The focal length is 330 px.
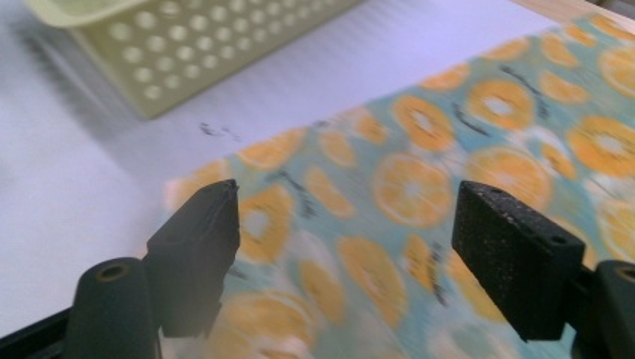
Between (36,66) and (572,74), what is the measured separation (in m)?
0.419

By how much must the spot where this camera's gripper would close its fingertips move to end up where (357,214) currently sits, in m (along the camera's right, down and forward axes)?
(0.014, 0.014, 0.077)

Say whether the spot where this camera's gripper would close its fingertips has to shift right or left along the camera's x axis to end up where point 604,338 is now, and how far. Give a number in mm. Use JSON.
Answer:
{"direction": "right", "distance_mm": 41}

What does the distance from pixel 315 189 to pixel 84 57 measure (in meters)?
0.231

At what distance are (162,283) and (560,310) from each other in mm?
83

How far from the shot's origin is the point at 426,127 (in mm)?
225

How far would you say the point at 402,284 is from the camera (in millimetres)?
170

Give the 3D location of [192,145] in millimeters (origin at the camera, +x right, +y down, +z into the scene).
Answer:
(-85, -23, 221)

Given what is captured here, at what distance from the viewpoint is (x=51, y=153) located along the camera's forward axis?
21.7 cm

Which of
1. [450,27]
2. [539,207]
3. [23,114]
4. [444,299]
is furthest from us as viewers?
[450,27]

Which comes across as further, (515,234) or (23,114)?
(23,114)

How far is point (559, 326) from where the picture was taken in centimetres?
7.0

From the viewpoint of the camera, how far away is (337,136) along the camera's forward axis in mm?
220

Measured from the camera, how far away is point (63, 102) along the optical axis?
242mm

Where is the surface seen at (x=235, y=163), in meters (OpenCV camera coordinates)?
(-0.050, -0.009, 0.199)

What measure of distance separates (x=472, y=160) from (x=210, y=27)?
0.626 feet

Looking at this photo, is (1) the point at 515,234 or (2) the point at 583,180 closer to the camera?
(1) the point at 515,234

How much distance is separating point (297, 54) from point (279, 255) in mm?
171

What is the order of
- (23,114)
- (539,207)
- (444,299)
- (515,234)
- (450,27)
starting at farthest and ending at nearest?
(450,27) → (23,114) → (539,207) → (444,299) → (515,234)

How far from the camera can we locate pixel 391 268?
0.571ft

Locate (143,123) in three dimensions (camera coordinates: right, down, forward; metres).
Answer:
(-0.124, -0.040, 0.231)

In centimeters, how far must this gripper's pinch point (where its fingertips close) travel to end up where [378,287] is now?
7.9

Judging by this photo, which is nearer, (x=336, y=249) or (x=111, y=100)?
(x=336, y=249)

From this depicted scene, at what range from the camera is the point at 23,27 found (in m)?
0.289

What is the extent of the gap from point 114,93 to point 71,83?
4.0 centimetres

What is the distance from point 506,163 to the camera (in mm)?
210

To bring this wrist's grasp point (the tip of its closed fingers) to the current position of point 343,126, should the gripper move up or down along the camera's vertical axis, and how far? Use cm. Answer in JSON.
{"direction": "up", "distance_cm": 4.3}
